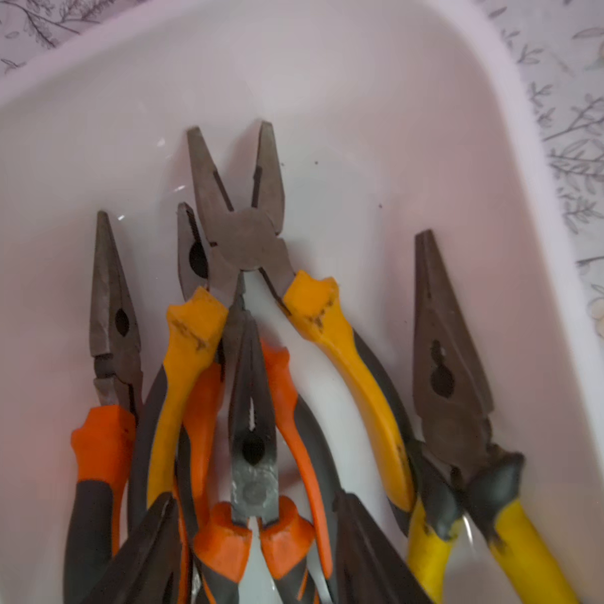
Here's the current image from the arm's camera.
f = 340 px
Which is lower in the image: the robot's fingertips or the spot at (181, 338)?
The robot's fingertips.
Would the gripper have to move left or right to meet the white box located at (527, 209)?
Right.
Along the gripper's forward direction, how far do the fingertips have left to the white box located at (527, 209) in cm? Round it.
About 1 cm.
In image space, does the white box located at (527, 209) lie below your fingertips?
No.
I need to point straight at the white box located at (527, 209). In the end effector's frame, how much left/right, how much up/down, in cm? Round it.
6 cm right / 7 cm up.
